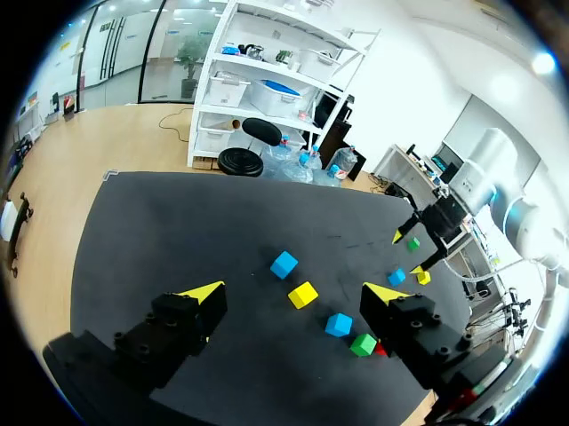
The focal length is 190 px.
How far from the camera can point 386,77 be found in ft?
5.17

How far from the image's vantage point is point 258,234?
1.127 feet

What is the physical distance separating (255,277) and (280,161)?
1183 mm

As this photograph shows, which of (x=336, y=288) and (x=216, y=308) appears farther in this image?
(x=336, y=288)

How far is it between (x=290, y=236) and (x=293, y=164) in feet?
3.31

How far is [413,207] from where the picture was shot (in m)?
2.43

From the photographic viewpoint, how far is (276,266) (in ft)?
0.95

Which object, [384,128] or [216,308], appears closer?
[216,308]

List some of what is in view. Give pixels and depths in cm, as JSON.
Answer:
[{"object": "blue cube", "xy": [284, 264], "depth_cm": 29.0}]

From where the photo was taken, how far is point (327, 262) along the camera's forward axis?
36.8cm

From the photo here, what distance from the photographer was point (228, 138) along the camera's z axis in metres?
1.32

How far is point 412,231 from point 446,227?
41.9cm

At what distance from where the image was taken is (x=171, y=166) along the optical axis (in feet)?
4.38

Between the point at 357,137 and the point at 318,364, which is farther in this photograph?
the point at 357,137

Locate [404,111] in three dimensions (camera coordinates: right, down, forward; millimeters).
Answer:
(1554, -1466, 1949)

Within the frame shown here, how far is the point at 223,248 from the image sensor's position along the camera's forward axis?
0.962 feet

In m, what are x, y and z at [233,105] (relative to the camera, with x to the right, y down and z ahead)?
(-0.441, -0.829, 1.159)

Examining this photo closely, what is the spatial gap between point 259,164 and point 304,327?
3.553 ft
